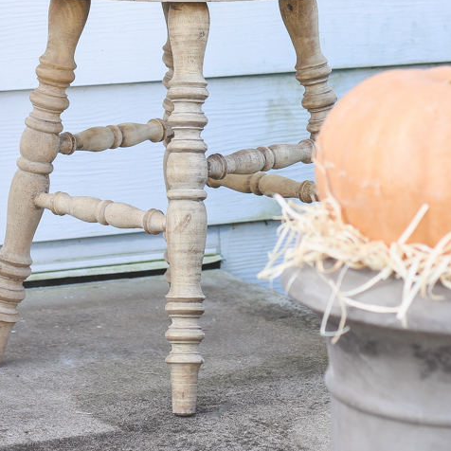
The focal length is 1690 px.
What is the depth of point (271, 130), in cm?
239.7
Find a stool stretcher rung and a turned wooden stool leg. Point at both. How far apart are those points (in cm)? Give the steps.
Stool stretcher rung: pixel (103, 212), depth ≈ 189.6 cm
Turned wooden stool leg: pixel (186, 197), depth ≈ 181.5 cm
Difference across the image ≈ 9.9 cm
Depth difference = 189.6 - 181.5 = 8.1 cm
Straight-line distance = sqrt(difference across the image^2 + depth difference^2) = sqrt(9.9^2 + 8.1^2) = 12.8 cm
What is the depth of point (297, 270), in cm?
143.7
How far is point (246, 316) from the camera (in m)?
2.165
